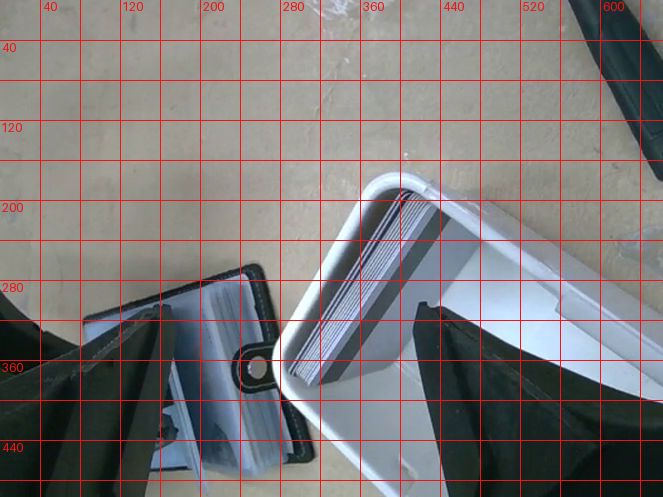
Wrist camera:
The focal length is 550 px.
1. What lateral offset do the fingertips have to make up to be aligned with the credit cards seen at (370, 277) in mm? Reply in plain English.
About 26 mm right, I think.
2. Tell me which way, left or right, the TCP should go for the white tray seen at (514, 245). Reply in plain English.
The white tray seen at (514, 245)? right.
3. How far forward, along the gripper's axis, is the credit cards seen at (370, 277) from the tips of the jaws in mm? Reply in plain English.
39 mm.
